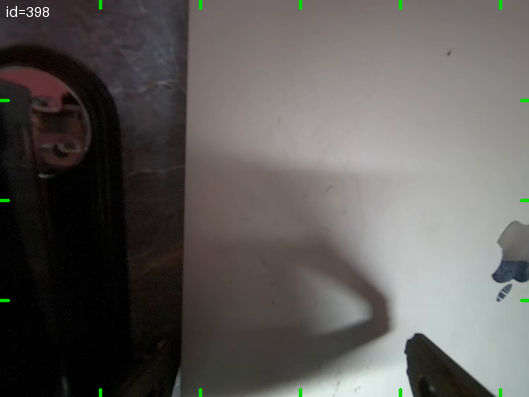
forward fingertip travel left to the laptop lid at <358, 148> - 26 mm.
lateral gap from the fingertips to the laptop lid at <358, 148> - Right: 25 mm.
